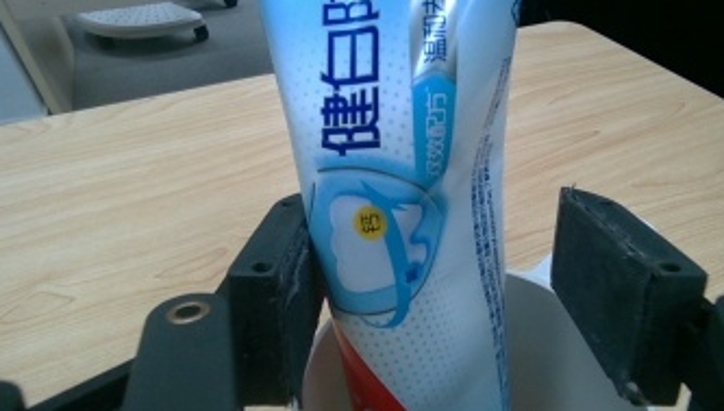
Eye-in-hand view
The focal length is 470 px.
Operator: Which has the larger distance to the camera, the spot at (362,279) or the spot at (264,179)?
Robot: spot at (264,179)
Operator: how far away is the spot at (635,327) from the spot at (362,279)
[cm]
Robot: 4.4
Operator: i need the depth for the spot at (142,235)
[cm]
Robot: 26.9
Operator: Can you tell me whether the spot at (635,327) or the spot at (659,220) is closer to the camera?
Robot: spot at (635,327)
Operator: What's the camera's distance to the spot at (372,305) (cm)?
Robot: 7.5
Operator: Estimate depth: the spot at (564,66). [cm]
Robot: 41.8
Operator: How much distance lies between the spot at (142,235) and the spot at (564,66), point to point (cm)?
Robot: 37.0
